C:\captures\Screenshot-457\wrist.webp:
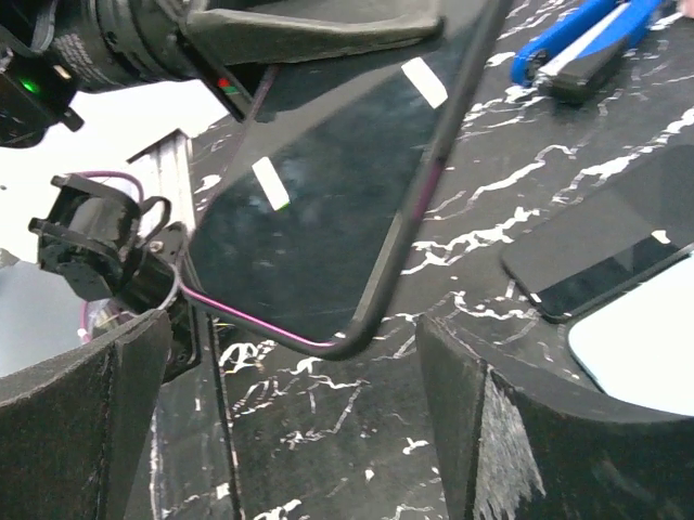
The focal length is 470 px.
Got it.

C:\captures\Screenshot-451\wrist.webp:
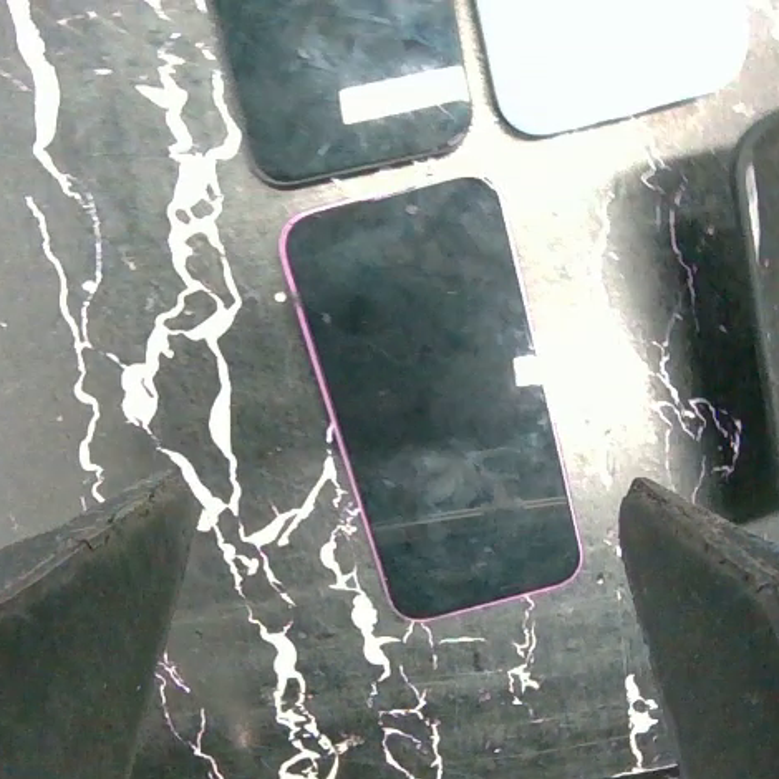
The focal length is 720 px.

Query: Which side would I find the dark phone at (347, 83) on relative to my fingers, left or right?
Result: left
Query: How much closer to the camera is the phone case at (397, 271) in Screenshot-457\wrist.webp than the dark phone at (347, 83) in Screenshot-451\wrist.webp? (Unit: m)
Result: 0.095 m
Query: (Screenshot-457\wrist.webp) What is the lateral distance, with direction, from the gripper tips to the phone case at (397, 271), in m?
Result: 0.029 m to the right
